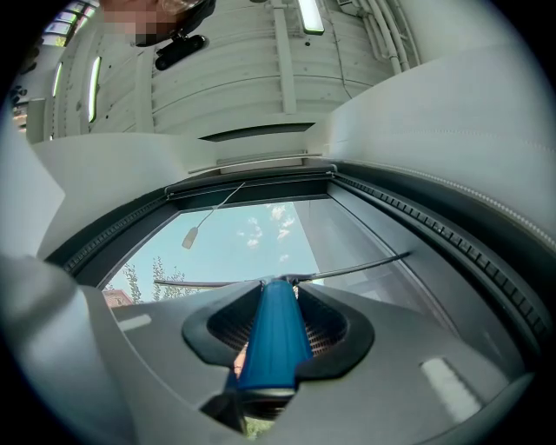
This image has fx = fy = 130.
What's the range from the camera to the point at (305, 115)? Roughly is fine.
~40 inches.
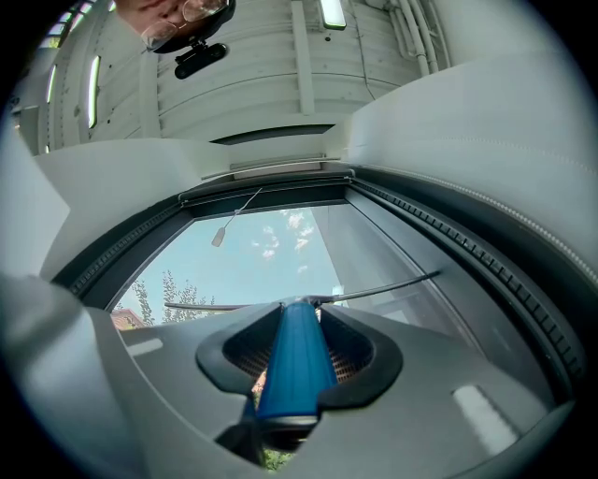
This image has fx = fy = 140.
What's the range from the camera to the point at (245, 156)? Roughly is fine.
~40 inches.
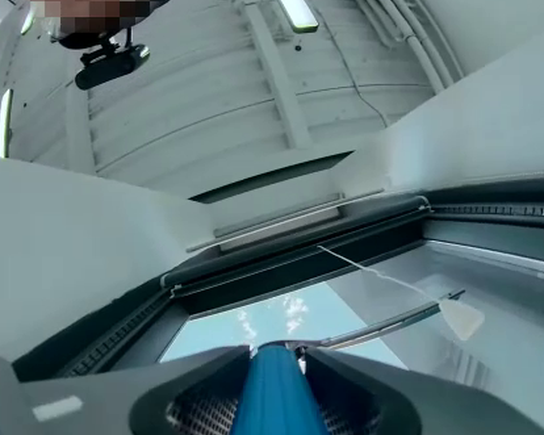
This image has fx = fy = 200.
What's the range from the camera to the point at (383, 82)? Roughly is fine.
~60 inches.
